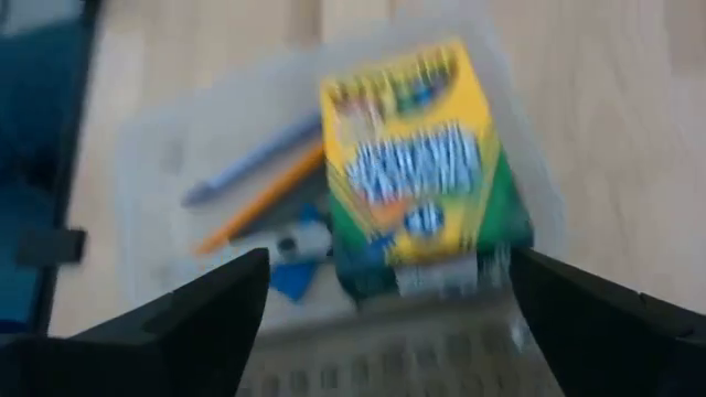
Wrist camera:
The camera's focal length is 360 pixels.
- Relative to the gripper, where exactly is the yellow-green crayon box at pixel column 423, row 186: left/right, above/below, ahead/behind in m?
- 0.017 meters to the right, 0.010 meters up, 0.041 meters forward
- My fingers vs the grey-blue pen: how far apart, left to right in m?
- 0.102 meters to the left
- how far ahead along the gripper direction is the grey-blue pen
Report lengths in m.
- 0.117 meters
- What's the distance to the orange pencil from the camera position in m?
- 0.209 meters
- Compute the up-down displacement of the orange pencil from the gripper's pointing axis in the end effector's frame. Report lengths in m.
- 0.004 meters up
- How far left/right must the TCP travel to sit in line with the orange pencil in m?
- 0.035 meters to the left
